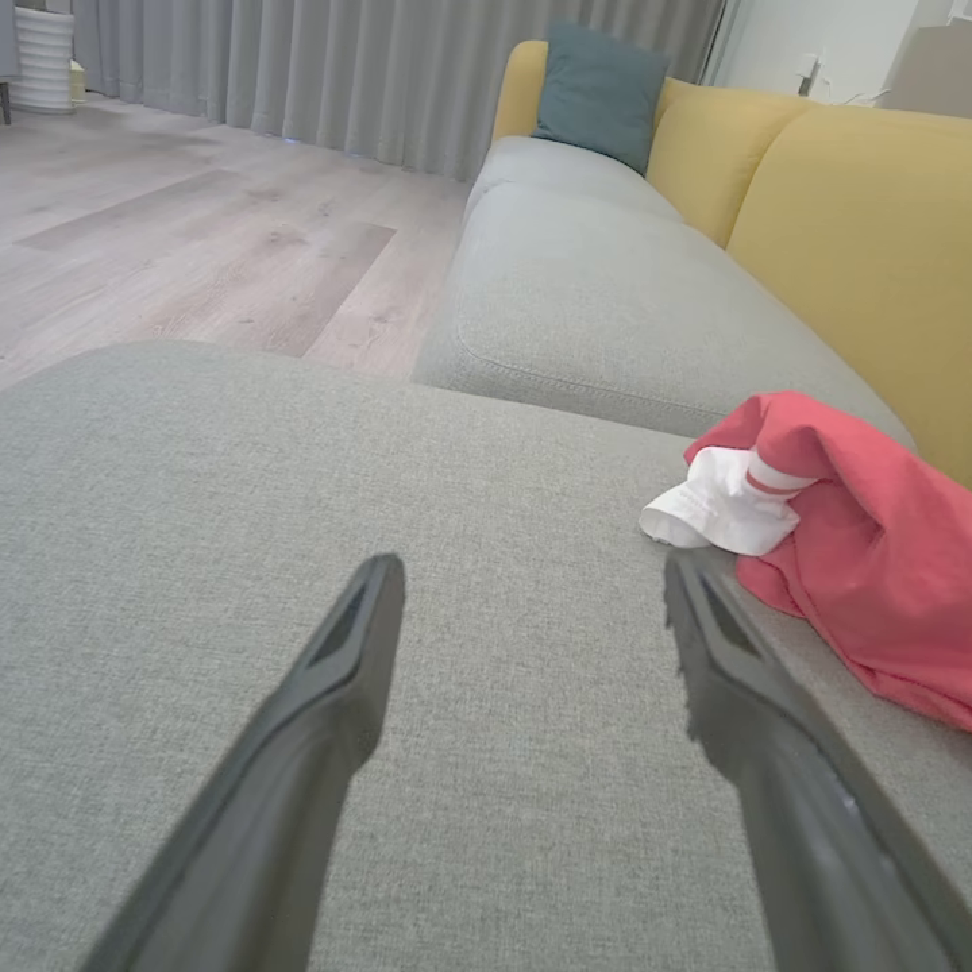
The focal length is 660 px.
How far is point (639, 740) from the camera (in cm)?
24.6
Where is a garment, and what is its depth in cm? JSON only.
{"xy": [971, 612], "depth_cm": 26.3}
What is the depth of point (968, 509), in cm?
27.2
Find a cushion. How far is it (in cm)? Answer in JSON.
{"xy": [605, 76], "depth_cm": 243.3}
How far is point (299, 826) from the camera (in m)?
0.065
